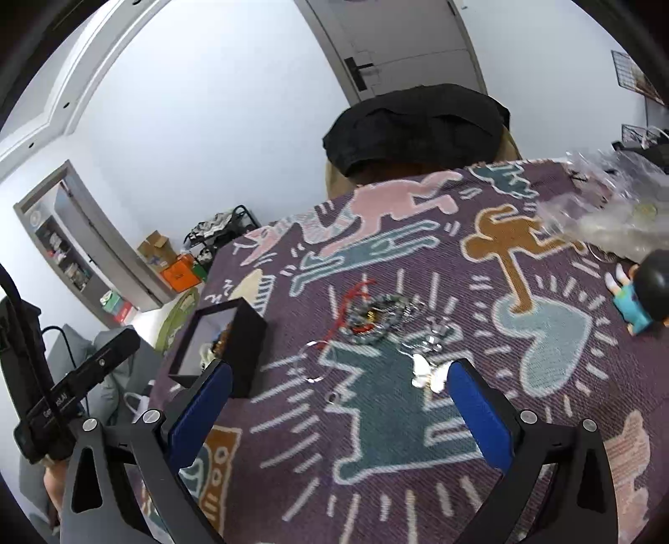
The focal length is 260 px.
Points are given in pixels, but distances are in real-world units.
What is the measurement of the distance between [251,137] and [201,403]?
1824 millimetres

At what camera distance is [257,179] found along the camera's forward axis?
1694 mm

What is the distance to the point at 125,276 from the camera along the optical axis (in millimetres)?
2201

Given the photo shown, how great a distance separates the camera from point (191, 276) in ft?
7.488

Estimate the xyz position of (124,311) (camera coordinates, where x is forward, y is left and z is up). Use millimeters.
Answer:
(2666, 2987, -326)

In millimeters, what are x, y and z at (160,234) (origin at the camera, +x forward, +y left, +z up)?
(2079, 1771, 537)

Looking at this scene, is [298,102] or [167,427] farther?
[298,102]

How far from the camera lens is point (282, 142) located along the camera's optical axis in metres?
1.492

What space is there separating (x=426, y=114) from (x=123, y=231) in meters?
2.950

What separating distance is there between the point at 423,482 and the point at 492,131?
645 millimetres

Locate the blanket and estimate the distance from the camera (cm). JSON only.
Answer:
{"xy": [418, 481], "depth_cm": 15.2}

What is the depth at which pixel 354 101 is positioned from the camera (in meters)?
1.267

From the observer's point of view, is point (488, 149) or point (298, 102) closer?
point (488, 149)

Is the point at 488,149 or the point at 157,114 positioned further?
the point at 157,114

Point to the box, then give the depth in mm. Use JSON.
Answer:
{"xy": [247, 334], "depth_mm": 306}

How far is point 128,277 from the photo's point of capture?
7.185 ft

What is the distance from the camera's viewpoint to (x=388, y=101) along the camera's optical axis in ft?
1.745

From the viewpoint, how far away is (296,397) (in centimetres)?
25.3

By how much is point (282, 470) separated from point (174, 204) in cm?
232.3
